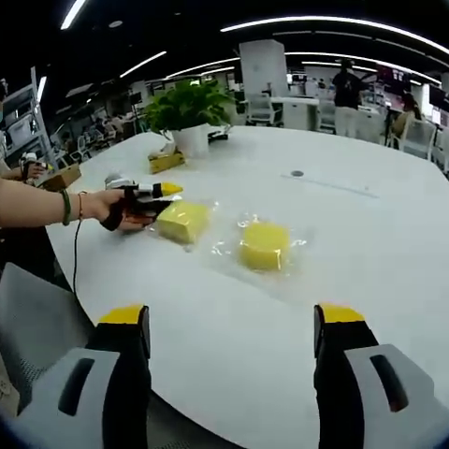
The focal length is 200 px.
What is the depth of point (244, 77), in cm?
451.5
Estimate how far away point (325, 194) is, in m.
0.454
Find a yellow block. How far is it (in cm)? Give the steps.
Location: (266, 240)
Edge pixels: (240, 246), (288, 246)
Apparent span = 288 - 240 = 48 px
Actual span: about 7.4 cm
Distance from the camera = focal length * actual span / apparent span = 200 * 7.4 / 48 = 30.8 cm
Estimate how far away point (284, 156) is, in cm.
67.3
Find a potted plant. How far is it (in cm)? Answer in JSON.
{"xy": [181, 111], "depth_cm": 61.0}
